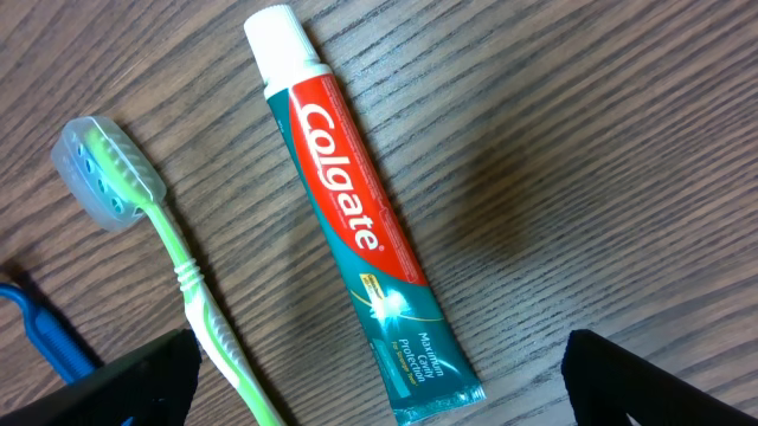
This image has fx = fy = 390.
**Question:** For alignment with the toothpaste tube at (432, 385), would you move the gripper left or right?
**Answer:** Right.

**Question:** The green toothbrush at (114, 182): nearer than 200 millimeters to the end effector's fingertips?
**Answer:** Yes.

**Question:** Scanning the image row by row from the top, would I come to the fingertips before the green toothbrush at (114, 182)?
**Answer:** No.

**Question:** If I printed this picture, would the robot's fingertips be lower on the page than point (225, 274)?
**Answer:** Yes.

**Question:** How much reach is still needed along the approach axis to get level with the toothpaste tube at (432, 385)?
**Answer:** 1.0 inches.

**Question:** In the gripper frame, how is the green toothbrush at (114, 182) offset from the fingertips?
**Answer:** 3.5 inches to the left, then 1.0 inches up, then 1.9 inches forward.

